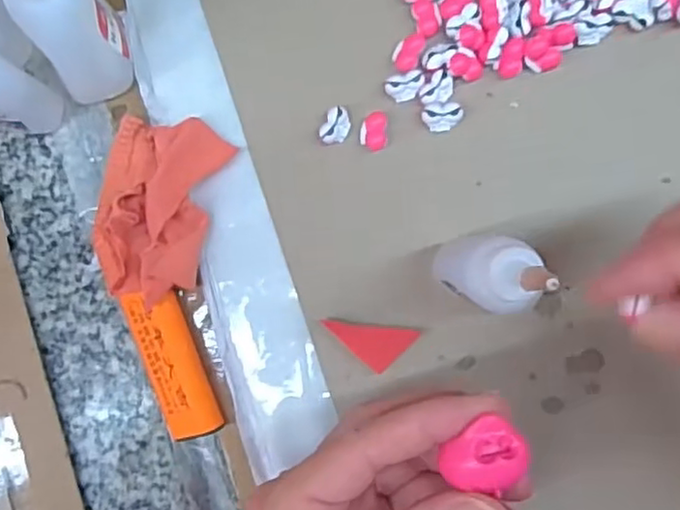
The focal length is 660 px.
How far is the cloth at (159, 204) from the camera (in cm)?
26.1
